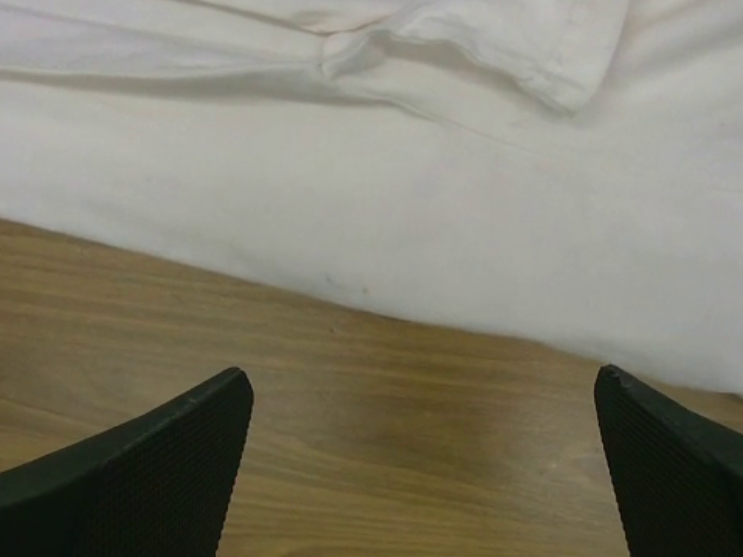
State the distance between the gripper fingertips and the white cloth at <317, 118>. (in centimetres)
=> Something like 14.1 cm.
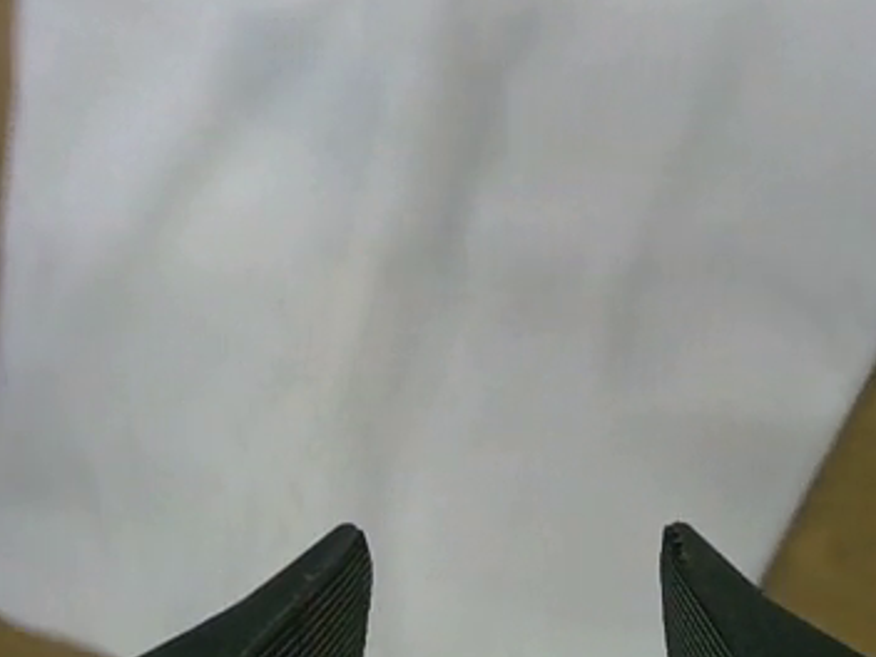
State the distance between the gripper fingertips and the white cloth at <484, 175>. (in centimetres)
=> Something like 10.4 cm.
